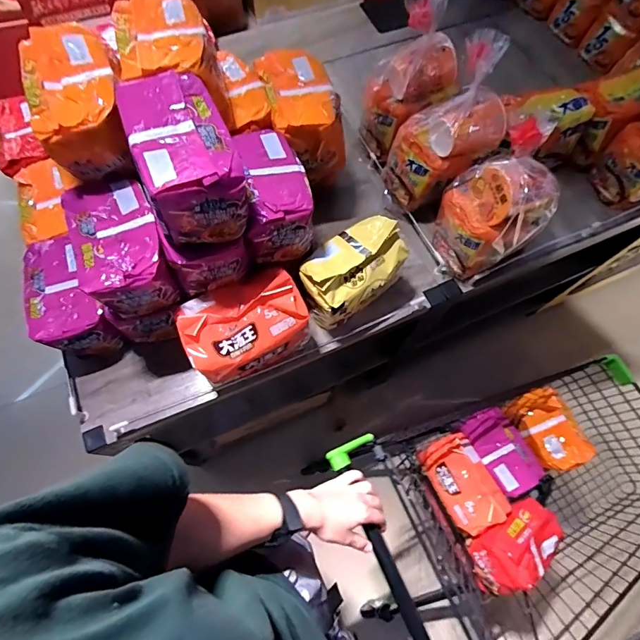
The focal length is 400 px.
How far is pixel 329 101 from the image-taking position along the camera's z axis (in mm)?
741

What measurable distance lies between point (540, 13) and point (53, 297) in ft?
5.18

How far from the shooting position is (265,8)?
3.961 feet

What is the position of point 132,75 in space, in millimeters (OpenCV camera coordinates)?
(-283, -368, 590)

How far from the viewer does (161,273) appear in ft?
2.07

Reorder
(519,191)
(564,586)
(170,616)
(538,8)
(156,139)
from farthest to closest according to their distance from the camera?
(538,8)
(564,586)
(519,191)
(156,139)
(170,616)

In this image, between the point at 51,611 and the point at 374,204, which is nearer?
the point at 51,611

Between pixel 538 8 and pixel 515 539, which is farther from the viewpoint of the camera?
pixel 538 8

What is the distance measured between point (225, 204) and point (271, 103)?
1.007 feet

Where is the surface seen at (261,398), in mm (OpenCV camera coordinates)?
(-166, 223, 1140)

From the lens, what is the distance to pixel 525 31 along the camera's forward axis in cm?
125.7

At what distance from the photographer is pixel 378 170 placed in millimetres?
1016

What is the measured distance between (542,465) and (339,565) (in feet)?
2.49

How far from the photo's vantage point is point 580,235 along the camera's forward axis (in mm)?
943

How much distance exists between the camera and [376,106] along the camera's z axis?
2.993 feet

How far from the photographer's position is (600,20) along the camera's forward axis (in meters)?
1.12

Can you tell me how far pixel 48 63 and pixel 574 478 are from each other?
4.843 feet

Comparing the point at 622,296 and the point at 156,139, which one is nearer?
the point at 156,139

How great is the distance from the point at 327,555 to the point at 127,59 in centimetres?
145.8

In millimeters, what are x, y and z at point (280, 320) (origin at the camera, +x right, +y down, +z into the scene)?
(-71, 0, 705)

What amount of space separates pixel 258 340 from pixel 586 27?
1328 mm

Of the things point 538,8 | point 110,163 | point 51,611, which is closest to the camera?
point 51,611

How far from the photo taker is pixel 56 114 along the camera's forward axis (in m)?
0.57
